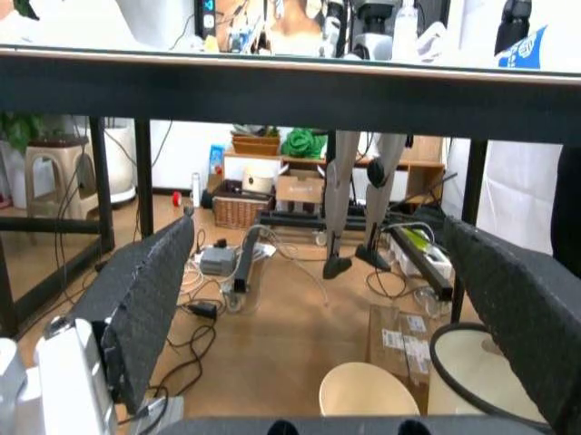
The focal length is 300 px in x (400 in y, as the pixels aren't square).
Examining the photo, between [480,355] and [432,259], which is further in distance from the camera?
[432,259]

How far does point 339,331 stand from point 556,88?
1158 millimetres

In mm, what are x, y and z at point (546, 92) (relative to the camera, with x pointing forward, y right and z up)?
(254, 222, 82)

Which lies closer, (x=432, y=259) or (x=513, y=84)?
(x=513, y=84)

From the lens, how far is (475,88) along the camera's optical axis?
256 millimetres

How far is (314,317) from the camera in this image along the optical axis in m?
1.39

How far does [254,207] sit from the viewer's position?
84.36 inches

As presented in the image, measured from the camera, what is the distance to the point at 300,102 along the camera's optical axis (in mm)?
274

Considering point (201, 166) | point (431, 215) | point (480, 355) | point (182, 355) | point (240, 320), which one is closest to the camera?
point (480, 355)

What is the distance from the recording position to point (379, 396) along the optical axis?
744 mm

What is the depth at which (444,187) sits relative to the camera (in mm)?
2353

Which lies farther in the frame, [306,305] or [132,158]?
[132,158]

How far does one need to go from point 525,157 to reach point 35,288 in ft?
7.93

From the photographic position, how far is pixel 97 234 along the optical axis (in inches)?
69.34

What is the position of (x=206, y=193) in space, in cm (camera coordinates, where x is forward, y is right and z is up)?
(251.5, -71.2, 16.1)

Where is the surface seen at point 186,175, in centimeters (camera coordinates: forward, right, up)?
(273.8, -96.3, 30.3)

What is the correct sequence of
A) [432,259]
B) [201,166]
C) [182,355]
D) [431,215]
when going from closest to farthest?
[182,355] → [432,259] → [431,215] → [201,166]

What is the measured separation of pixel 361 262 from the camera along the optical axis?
1.88 m

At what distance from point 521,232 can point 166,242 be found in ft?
6.34

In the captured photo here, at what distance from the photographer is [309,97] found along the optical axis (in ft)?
0.89

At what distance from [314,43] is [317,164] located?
0.73 meters

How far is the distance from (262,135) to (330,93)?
2.13 meters

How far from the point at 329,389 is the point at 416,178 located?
2050 millimetres
